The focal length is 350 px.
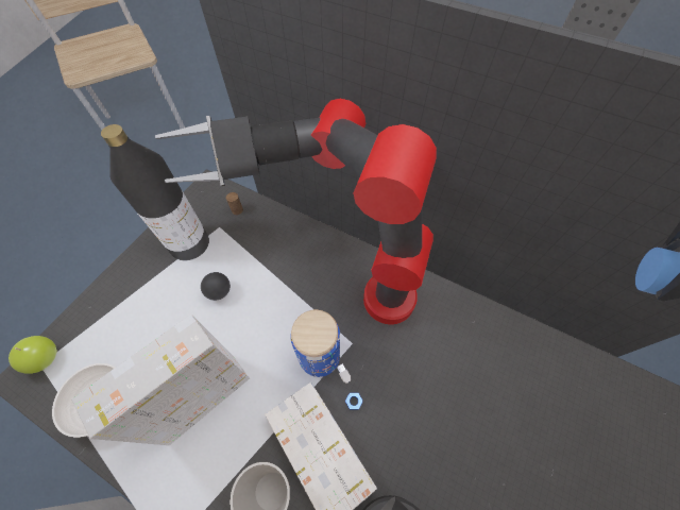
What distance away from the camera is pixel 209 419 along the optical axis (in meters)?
0.607

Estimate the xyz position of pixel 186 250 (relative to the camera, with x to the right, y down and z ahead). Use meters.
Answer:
(-0.320, -0.010, 0.734)

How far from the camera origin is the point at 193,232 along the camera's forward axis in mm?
716

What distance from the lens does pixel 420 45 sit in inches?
21.74

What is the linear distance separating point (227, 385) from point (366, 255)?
37.5 centimetres

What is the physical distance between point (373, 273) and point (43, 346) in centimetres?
59.7

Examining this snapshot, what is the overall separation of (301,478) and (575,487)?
0.434m

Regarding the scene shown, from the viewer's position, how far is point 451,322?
69.6 cm

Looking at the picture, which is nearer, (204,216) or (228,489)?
(228,489)

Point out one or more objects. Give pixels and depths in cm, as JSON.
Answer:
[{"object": "ball", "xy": [215, 286], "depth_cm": 67.7}, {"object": "cap", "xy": [657, 270], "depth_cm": 31.8}, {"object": "cup", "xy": [260, 489], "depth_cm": 55.4}, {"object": "bottle", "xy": [154, 194], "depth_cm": 59.0}]

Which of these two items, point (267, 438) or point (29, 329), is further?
point (29, 329)

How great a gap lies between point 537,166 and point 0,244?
2.351 meters

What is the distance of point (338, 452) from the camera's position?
1.802 ft

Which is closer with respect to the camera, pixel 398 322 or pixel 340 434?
pixel 340 434

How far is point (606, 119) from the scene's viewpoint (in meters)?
0.504

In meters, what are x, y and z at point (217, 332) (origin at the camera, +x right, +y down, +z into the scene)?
(-0.239, 0.150, 0.685)

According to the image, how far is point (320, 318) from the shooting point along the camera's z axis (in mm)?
546

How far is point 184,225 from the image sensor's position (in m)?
0.682
